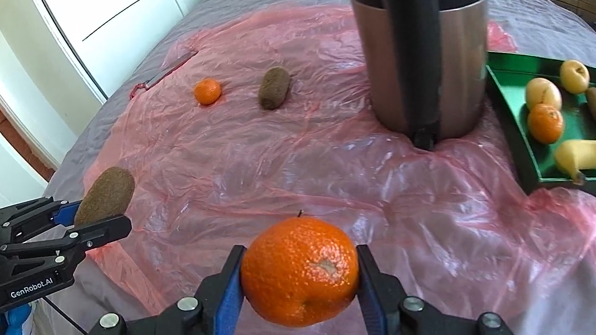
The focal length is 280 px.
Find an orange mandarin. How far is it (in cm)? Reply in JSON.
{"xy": [301, 271], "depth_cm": 9.0}
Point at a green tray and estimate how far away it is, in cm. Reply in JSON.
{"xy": [513, 123], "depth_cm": 20.6}
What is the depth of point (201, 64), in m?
0.497
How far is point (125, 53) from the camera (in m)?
0.945
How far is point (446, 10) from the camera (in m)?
0.150
